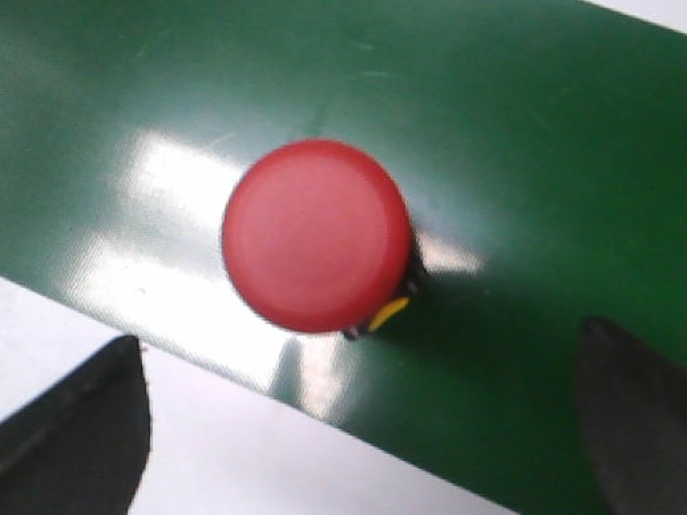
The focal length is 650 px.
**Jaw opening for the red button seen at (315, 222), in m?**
0.032 meters

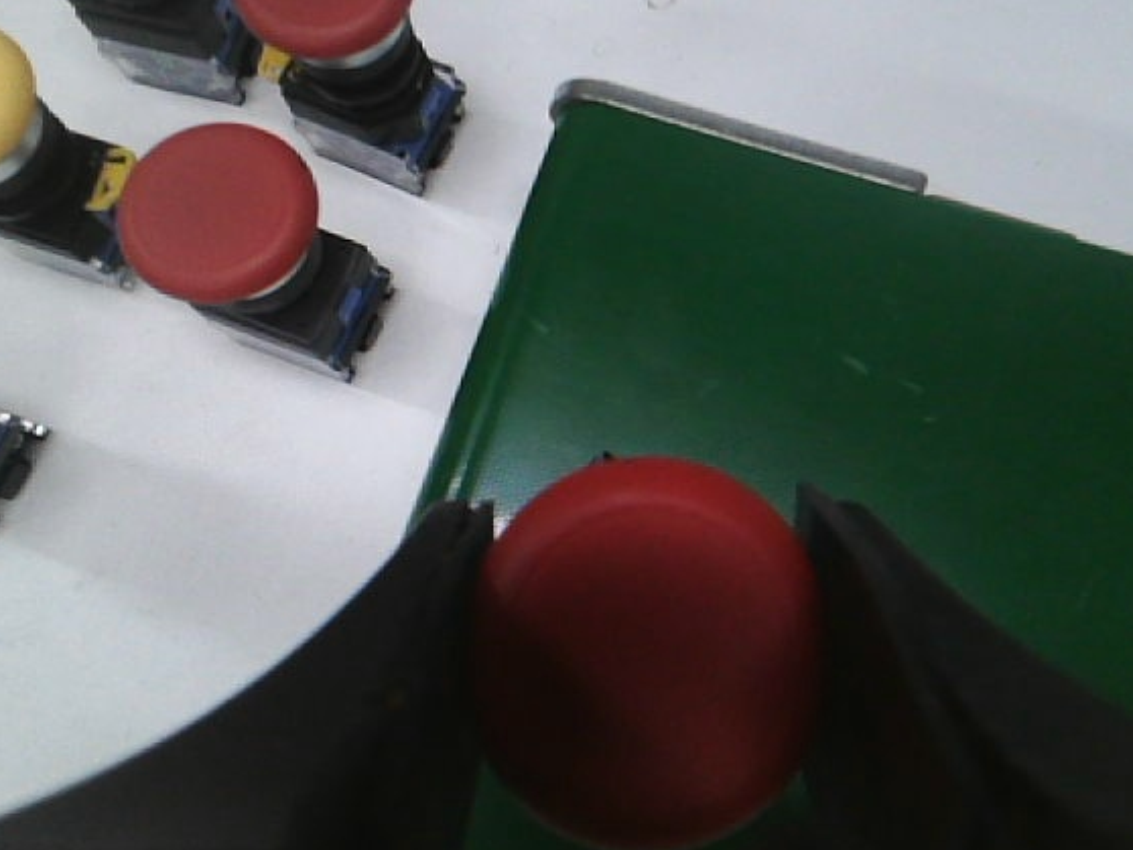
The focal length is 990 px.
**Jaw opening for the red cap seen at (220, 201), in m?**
0.037 meters

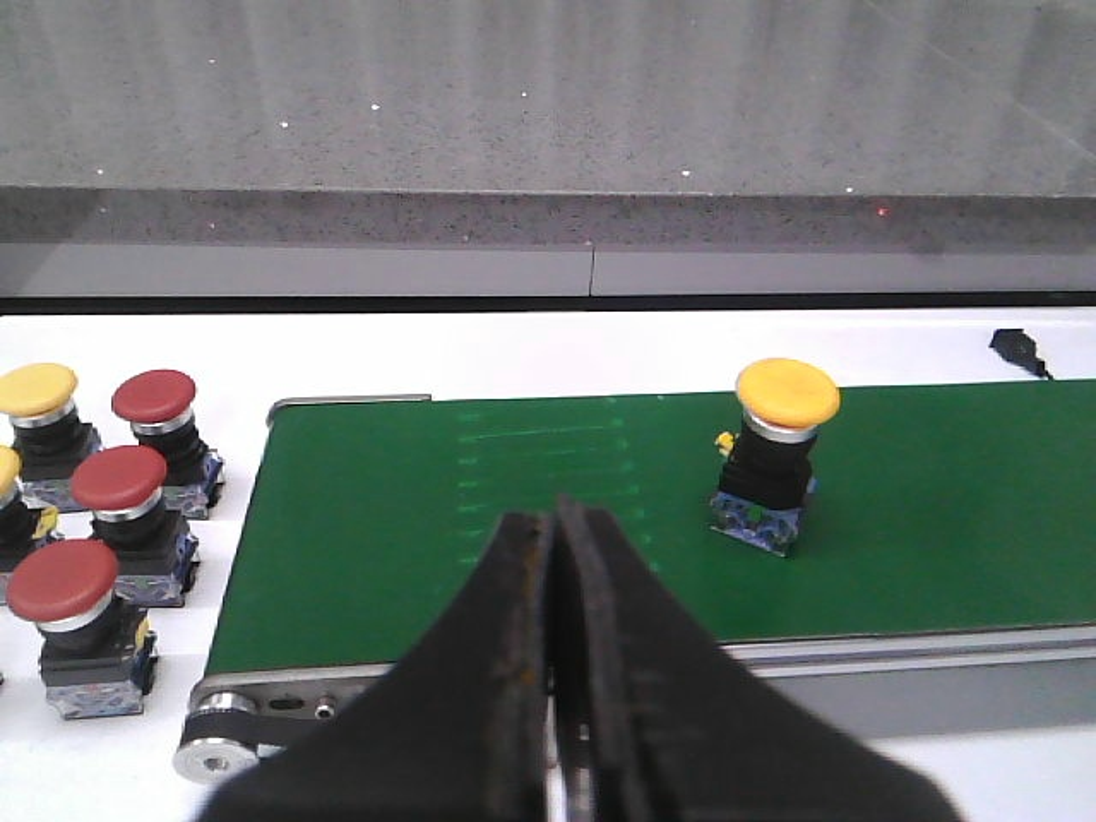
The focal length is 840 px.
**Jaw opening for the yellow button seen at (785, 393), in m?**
0.038 meters

